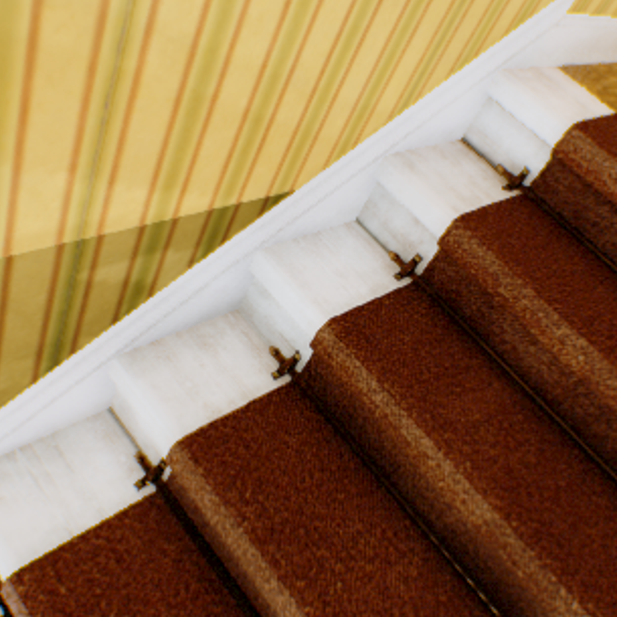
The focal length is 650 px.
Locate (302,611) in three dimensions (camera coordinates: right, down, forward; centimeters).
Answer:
(-1, 58, 125)

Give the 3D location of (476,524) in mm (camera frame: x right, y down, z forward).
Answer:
(347, 445, 1322)

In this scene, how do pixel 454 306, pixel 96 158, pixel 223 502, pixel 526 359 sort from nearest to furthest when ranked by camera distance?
pixel 96 158
pixel 223 502
pixel 526 359
pixel 454 306

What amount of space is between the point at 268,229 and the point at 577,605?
1.01 meters

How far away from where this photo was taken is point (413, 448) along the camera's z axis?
4.53 feet

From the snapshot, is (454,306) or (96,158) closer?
(96,158)

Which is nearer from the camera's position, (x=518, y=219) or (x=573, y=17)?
(x=518, y=219)

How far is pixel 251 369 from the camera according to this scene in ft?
5.30

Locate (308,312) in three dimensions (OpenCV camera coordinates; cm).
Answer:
(0, 1, 150)

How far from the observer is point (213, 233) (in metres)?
1.39

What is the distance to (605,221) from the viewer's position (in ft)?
5.47

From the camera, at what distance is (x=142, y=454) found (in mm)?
1573

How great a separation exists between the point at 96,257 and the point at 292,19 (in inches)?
21.2

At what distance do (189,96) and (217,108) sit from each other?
74 millimetres

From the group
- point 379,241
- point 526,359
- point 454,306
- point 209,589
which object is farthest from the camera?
point 379,241

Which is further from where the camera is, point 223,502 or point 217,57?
point 223,502

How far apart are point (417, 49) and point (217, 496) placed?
1.04 meters

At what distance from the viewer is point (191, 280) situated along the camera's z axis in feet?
4.78

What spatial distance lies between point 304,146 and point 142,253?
0.41 metres

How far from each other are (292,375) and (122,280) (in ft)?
1.68

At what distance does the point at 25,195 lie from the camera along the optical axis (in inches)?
38.1

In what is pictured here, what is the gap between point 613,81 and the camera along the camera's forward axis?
2.13m

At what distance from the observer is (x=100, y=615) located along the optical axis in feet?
4.33
